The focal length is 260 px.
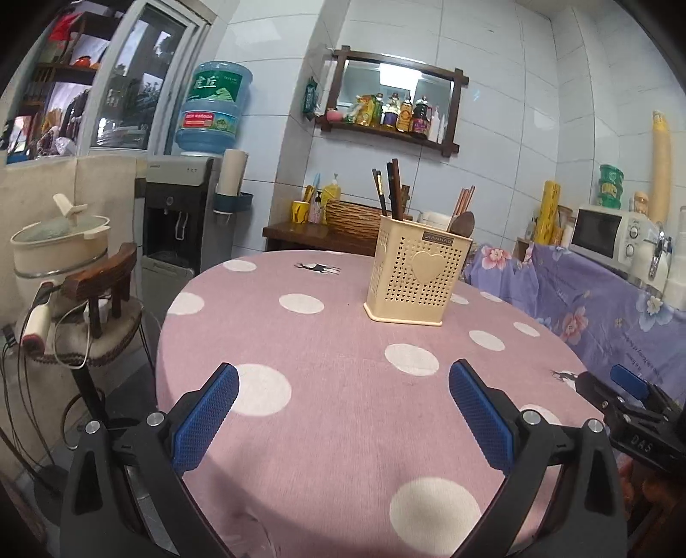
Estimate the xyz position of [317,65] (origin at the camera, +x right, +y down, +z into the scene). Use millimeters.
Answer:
(-128, -1088, 941)

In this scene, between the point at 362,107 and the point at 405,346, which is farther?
the point at 362,107

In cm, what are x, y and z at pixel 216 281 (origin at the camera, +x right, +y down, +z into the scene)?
(-22.0, -1.1, 41.8)

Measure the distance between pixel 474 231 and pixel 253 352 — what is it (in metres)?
1.399

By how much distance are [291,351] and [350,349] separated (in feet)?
0.236

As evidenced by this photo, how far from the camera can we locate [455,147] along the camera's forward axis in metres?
1.149

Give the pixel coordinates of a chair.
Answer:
[100,281]

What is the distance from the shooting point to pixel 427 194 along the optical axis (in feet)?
4.256

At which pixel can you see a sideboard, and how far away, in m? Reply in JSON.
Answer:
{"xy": [317, 236], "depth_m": 0.988}

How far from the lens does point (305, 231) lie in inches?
41.34

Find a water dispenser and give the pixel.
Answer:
(179, 215)

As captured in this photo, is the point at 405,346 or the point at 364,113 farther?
the point at 364,113

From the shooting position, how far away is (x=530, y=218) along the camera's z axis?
4.070ft

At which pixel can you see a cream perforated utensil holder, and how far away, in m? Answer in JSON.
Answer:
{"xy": [418, 269], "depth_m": 0.375}

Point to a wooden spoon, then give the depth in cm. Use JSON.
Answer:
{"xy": [463, 224], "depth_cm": 35.7}

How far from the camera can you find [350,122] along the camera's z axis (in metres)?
1.142

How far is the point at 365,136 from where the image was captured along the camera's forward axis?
123.6cm

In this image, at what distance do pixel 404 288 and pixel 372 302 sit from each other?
0.055m

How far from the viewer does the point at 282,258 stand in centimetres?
61.5

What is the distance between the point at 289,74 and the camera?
0.823 metres

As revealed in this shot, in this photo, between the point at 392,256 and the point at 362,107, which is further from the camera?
the point at 362,107

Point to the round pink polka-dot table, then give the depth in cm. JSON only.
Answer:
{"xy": [326, 412], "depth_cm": 20.8}

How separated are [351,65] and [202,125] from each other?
0.955 metres
